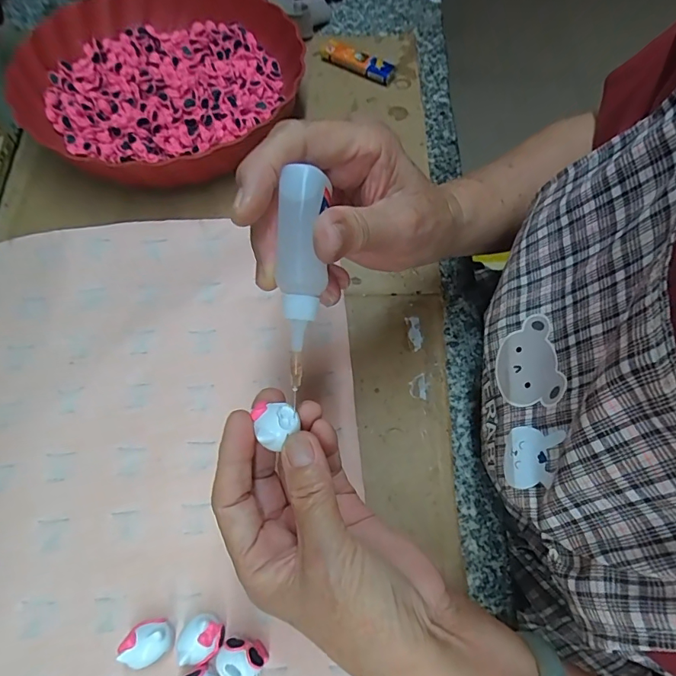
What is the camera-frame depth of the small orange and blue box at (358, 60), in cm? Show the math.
Edge pixels: (322, 48), (394, 79)
True size parallel to the image plane ≈ 8.0 cm
Size in pixels = √((394 − 322)² + (79 − 48)²) = 78 px
Focal length ≈ 450 px
Distance from the camera = focal length × true size / size in pixels = 450 × 8.0 / 78 = 46.2 cm
